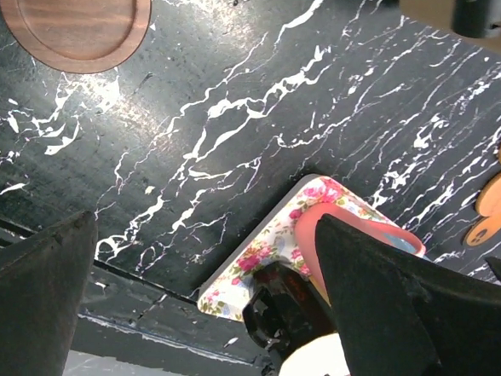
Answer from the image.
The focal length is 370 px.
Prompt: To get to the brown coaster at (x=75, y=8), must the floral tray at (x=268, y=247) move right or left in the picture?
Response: left

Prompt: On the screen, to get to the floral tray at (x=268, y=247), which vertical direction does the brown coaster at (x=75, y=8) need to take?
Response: down

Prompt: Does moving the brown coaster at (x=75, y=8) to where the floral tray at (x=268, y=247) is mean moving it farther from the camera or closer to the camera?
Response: farther

